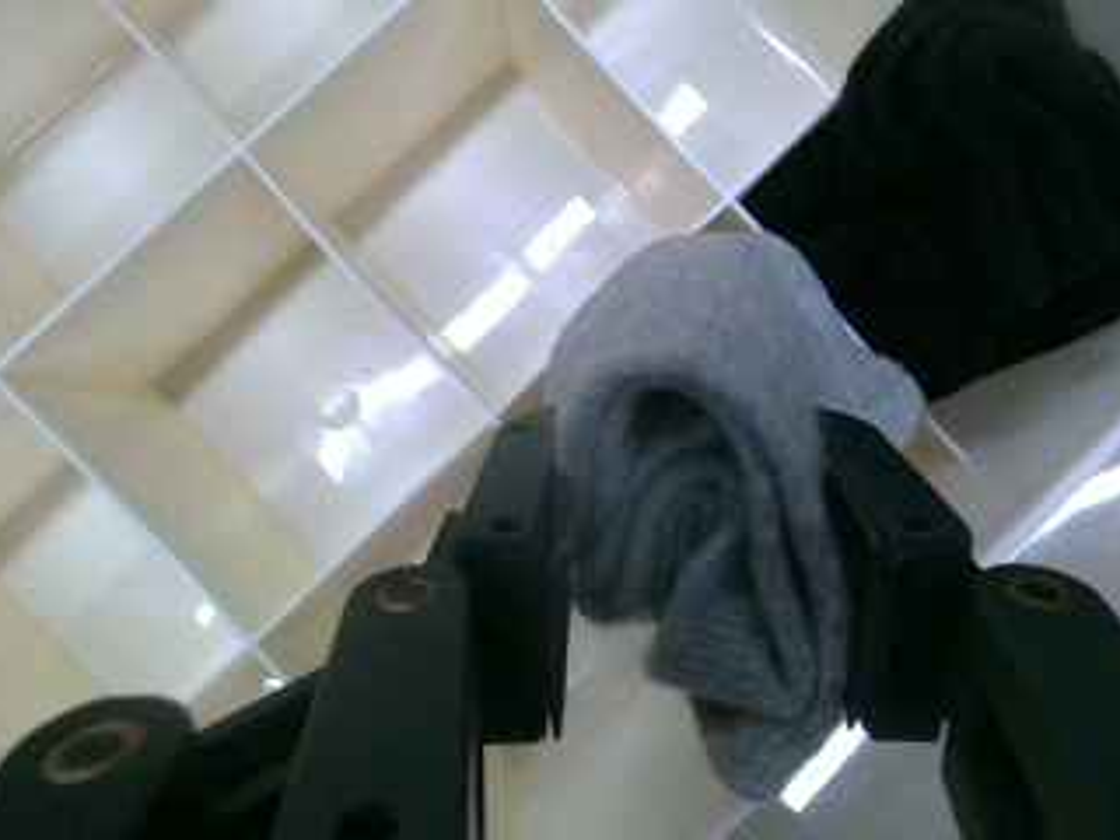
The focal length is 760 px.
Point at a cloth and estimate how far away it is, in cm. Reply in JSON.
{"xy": [988, 201], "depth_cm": 11.5}
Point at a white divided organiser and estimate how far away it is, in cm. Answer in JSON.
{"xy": [257, 218], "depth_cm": 15.0}
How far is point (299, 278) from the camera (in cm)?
17.6
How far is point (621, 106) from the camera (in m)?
0.140
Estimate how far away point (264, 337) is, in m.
0.176
